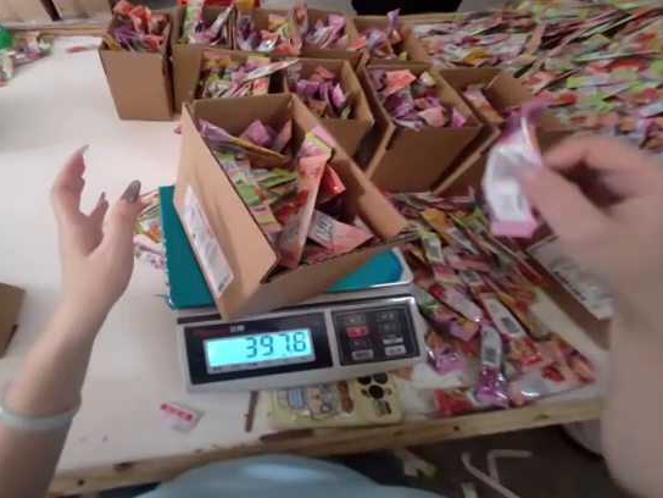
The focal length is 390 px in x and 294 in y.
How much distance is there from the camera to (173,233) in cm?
41.4

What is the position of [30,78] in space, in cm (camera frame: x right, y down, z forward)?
(-65.5, -49.4, 65.9)

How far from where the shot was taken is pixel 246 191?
0.304 meters

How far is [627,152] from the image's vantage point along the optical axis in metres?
0.222

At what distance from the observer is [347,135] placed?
554 millimetres

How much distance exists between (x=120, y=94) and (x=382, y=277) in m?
0.580

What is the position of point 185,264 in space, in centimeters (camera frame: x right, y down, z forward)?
(-15.5, 2.4, 40.0)

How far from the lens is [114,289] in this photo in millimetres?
242

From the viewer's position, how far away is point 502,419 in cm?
51.7

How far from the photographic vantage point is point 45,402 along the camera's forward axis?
24.3 centimetres

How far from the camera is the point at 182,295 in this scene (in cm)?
39.3

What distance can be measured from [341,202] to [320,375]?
26.8 centimetres

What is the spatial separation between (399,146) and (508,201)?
35.2cm

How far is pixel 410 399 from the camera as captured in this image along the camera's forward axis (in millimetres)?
524

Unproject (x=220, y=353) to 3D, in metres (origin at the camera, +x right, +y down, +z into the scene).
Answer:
(-0.120, 0.147, 0.424)
